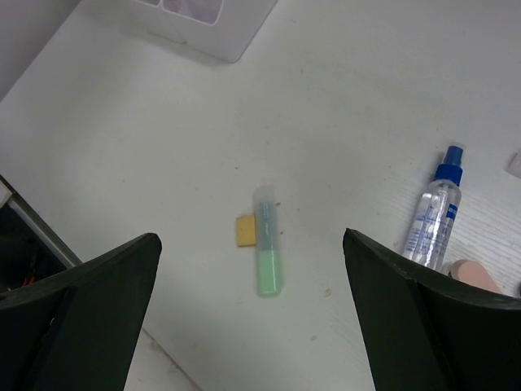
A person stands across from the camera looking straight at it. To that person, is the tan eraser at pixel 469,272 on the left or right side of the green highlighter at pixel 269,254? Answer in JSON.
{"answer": "left"}
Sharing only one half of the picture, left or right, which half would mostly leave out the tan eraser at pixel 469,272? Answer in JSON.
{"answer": "left"}
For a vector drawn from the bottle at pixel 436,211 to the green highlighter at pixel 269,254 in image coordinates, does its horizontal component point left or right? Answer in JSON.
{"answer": "left"}
